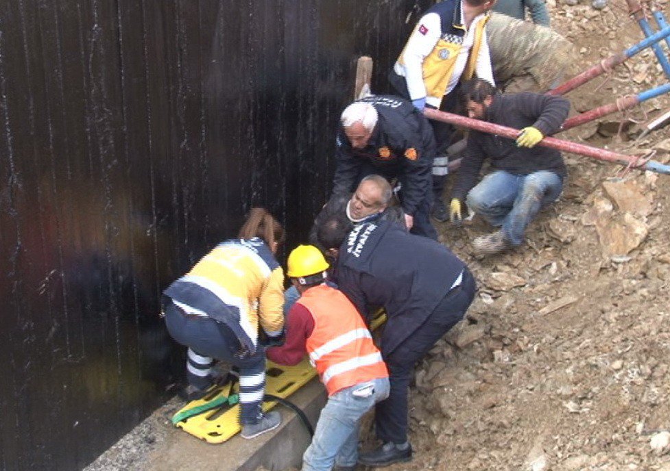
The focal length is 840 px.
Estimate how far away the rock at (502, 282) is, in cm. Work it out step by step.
Edges: (483, 281), (525, 281)
True size ≈ 28.9 cm
Size in the image = 525 − 483 = 42 px
Depth = focal length × true size ÷ size in the image = 840 × 28.9 ÷ 42 = 578.0 cm
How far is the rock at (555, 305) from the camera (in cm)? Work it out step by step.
Edges: (538, 313), (578, 297)
True size ≈ 27.5 cm
Size in the image = √((578 − 538)² + (313 − 297)²) = 43 px
Depth = focal length × true size ÷ size in the image = 840 × 27.5 ÷ 43 = 537.2 cm
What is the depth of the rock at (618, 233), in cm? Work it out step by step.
Edges: (595, 230), (648, 230)
True size ≈ 35.2 cm
Size in the image = 648 − 595 = 53 px
Depth = focal length × true size ÷ size in the image = 840 × 35.2 ÷ 53 = 557.9 cm
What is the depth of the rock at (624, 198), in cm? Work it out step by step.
Edges: (602, 187), (653, 202)
True size ≈ 36.4 cm
Size in the image = √((653 − 602)² + (202 − 187)²) = 53 px
Depth = focal length × true size ÷ size in the image = 840 × 36.4 ÷ 53 = 576.9 cm
